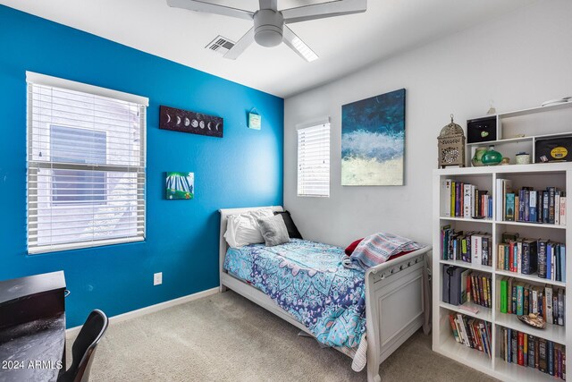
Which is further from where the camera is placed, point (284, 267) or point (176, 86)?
point (176, 86)

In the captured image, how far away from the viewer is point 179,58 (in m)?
2.76

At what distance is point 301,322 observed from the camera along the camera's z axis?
2156 millimetres

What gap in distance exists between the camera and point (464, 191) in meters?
2.03

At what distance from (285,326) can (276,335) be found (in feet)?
0.51

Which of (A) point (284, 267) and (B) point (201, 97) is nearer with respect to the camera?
(A) point (284, 267)

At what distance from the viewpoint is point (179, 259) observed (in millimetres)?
2912

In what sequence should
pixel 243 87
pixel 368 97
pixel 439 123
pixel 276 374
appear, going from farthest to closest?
1. pixel 243 87
2. pixel 368 97
3. pixel 439 123
4. pixel 276 374

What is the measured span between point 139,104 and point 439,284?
311 centimetres

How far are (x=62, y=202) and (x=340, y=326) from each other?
7.94 ft

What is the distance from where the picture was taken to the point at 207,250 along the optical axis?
3.15 m

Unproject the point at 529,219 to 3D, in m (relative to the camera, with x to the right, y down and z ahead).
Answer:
(1.57, 0.18, 1.71)

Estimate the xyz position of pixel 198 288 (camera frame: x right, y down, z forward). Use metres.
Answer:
(-1.01, 1.12, 3.07)

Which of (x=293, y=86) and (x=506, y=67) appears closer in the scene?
(x=506, y=67)

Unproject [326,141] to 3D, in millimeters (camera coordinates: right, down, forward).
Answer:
(511, -617, 3344)

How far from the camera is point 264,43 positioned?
1.81 meters

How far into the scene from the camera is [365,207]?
291 cm

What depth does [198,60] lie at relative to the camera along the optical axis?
2787 millimetres

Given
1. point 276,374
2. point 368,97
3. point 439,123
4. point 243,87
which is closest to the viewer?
point 276,374

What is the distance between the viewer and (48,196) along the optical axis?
218cm

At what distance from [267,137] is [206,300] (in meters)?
2.20

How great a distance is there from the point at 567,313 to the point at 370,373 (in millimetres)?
1193

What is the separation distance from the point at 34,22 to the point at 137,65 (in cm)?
74
